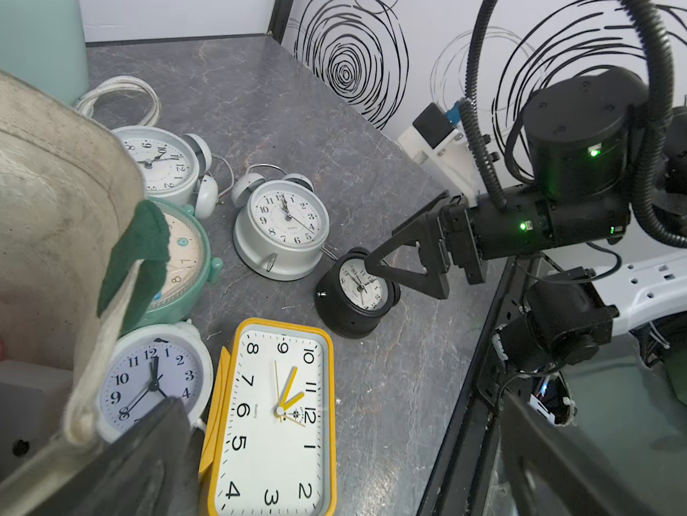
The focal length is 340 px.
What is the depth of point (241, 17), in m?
0.754
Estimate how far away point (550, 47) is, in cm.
57.5
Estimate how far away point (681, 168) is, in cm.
23.4
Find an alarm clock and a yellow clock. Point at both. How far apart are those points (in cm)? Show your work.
Alarm clock: at (282, 227), depth ≈ 40.2 cm
Yellow clock: at (268, 462), depth ≈ 26.7 cm
Difference across the image ≈ 17.0 cm
Depth difference = 40.2 - 26.7 = 13.5 cm
Straight-line distance = sqrt(difference across the image^2 + depth difference^2) = sqrt(17.0^2 + 13.5^2) = 21.7 cm
